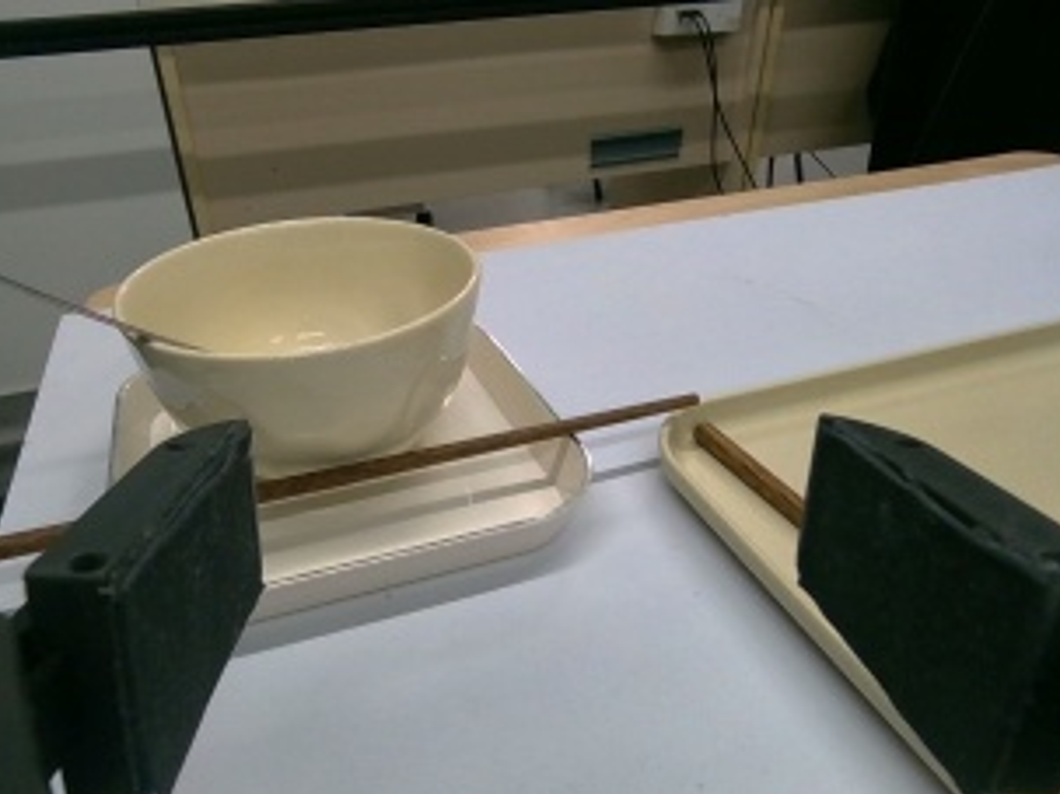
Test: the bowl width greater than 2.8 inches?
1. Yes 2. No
1.
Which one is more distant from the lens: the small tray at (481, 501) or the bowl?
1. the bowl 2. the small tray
1.
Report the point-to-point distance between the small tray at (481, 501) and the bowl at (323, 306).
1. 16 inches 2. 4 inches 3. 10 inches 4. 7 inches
2.
